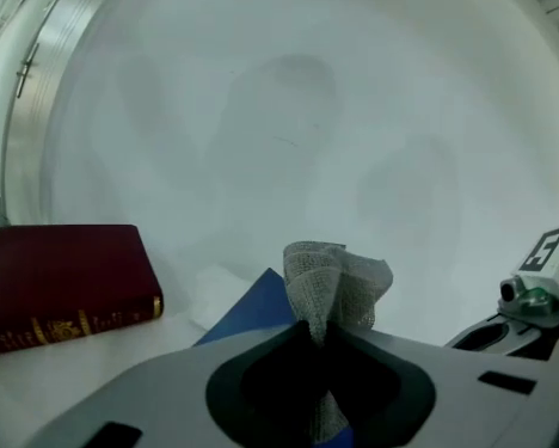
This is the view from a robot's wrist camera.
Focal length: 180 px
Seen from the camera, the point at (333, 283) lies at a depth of 10.1 cm.
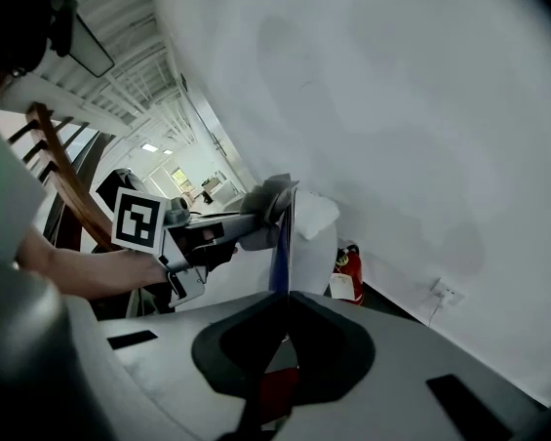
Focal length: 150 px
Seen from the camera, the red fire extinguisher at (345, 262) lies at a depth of 44.2 cm.
